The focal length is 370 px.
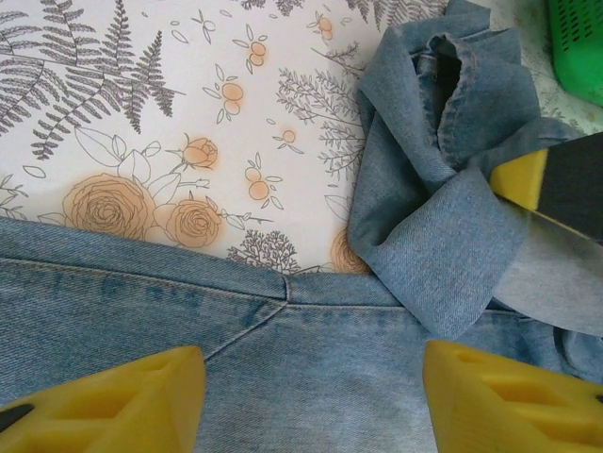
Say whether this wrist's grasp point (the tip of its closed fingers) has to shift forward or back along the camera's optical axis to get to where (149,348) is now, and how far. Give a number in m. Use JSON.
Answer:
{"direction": "forward", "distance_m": 0.085}

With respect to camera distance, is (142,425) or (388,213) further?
(388,213)

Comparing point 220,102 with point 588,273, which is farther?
point 588,273

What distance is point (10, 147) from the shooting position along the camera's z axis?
6.43 inches

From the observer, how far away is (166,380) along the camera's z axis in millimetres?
74

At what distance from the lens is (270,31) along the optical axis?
0.238 meters

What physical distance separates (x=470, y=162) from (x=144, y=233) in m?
0.217

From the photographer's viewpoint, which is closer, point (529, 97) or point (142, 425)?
point (142, 425)

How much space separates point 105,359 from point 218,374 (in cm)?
5.4

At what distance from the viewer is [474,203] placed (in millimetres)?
214

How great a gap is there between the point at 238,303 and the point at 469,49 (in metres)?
0.219

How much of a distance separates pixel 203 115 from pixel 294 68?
74 mm

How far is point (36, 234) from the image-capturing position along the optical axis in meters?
0.161

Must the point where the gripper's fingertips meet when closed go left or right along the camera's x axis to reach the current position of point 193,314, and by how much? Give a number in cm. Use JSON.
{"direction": "left", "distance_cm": 5.9}

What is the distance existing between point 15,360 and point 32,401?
0.113 metres

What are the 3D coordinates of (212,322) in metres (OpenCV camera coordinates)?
(-0.048, 0.050, 0.192)

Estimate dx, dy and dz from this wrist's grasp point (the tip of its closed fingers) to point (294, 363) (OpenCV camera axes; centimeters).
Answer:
(-0.8, 4.5, 11.8)

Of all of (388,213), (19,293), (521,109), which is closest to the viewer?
(19,293)

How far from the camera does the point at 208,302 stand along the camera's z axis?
0.625 ft

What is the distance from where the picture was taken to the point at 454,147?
0.901 ft

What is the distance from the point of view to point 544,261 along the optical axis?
0.763ft

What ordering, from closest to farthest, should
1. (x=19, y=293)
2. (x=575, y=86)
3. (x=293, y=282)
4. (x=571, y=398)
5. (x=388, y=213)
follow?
1. (x=571, y=398)
2. (x=19, y=293)
3. (x=293, y=282)
4. (x=388, y=213)
5. (x=575, y=86)

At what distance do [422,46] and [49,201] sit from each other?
247mm

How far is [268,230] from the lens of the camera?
0.712 feet

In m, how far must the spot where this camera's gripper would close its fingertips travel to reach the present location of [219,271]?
0.110

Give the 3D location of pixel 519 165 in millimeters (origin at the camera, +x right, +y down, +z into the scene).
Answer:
(127, -36, 215)

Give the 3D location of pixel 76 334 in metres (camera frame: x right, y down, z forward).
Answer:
(-0.102, 0.048, 0.163)
